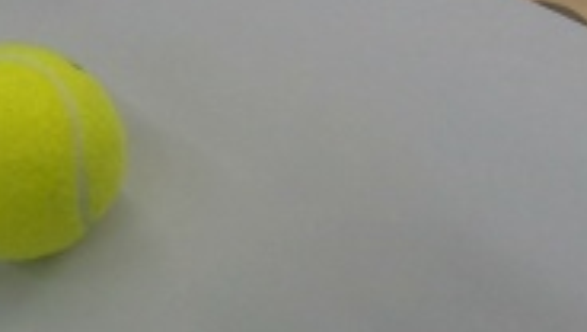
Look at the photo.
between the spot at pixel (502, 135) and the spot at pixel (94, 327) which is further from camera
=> the spot at pixel (502, 135)
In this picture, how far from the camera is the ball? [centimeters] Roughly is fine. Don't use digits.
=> eighteen centimetres
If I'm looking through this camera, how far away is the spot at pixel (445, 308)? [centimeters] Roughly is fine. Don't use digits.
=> twenty-four centimetres
